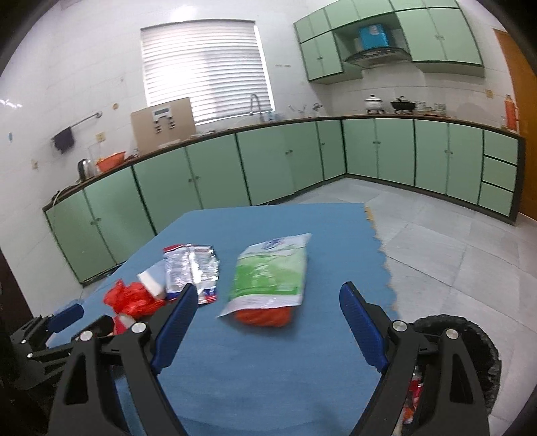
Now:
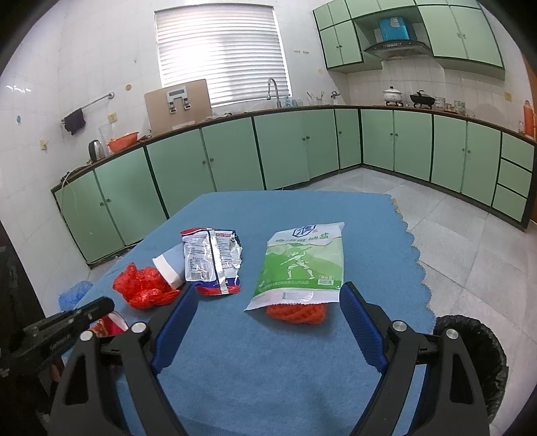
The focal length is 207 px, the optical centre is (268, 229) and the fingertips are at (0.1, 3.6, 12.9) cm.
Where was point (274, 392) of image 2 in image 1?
[247, 389]
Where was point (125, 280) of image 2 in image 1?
[114, 294]
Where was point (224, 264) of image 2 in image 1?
[203, 276]
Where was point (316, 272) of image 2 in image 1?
[279, 280]
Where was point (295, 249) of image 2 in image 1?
[261, 260]
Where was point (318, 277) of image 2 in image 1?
[279, 284]
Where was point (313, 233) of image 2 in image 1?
[280, 245]
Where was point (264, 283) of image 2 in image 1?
[234, 292]
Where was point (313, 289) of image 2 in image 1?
[275, 295]
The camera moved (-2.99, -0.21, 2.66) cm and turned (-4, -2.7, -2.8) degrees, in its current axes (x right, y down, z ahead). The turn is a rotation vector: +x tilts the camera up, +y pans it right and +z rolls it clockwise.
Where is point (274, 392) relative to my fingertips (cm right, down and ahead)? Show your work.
In image 1: (247, 389)
Lens distortion: too large to triangulate
Depth ≈ 14.1 cm
Right of the camera ≈ 0.5 cm
Down from the camera ≈ 14.5 cm
From the fingertips = (right, down, depth) - fingertips = (0.5, 14.5, 14.1) - (0.1, 3.6, 12.9) = (0.4, 10.9, 1.2) cm
Would closing now pinch that exact spot? no
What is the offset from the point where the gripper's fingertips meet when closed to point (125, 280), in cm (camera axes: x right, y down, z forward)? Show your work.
In image 1: (114, 294)
Lens distortion: too large to triangulate
Depth ≈ 22.9 cm
Right of the camera ≈ -19.9 cm
Down from the camera ≈ 7.1 cm
From the fingertips = (right, down, depth) - fingertips = (-19.9, 7.1, 22.9) - (0.1, 3.6, 12.9) = (-20.0, 3.5, 10.0) cm
Would closing now pinch that exact spot? no
